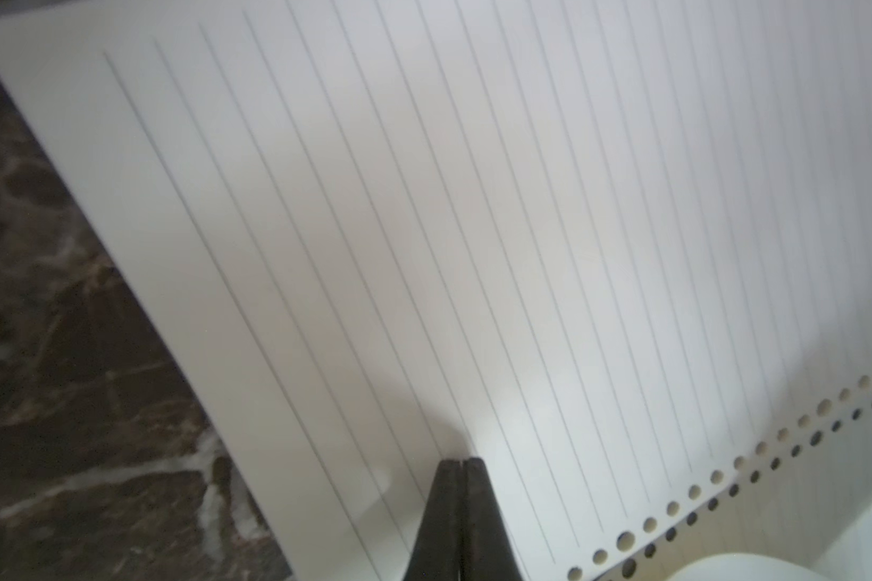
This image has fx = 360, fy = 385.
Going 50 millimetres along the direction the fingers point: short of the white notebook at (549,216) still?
No
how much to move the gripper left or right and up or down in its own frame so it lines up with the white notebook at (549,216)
Right: 0.024 metres; up: 0.059 metres
